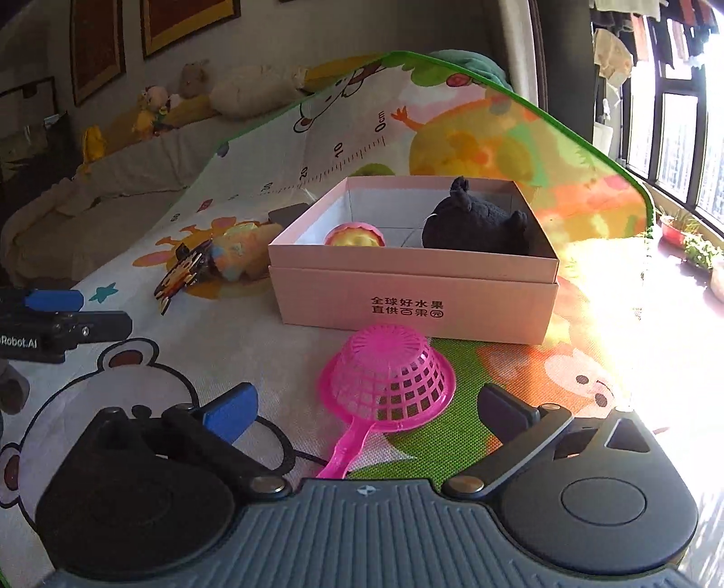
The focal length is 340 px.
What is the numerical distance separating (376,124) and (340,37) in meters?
0.944

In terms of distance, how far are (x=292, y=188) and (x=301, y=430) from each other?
21.97 inches

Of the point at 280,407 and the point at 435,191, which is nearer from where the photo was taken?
the point at 280,407

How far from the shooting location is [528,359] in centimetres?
21.2

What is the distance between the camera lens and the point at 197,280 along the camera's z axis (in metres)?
0.347

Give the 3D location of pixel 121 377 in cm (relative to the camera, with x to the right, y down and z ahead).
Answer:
(-20.4, 6.1, 22.3)

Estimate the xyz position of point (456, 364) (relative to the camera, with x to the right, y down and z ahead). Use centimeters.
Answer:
(6.0, 4.0, 21.6)

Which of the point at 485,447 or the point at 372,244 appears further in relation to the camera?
the point at 372,244

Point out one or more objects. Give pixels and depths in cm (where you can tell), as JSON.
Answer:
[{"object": "pink cardboard box", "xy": [417, 307], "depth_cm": 22.4}, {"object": "small pink-and-yellow toy", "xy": [354, 235], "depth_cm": 28.0}, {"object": "black plush", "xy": [479, 220], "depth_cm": 24.3}, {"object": "pink plastic strainer", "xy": [389, 375]}]

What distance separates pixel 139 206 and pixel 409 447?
144.9 cm

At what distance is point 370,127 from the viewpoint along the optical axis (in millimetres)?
541

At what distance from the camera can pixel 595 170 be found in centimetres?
33.7

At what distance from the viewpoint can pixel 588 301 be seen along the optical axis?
25.1 centimetres

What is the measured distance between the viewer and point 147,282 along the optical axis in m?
0.354

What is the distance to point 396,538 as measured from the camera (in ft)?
0.145

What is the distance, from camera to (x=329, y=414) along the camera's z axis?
0.630 ft

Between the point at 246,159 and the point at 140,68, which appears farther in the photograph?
the point at 140,68

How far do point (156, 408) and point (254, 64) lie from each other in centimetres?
155.2
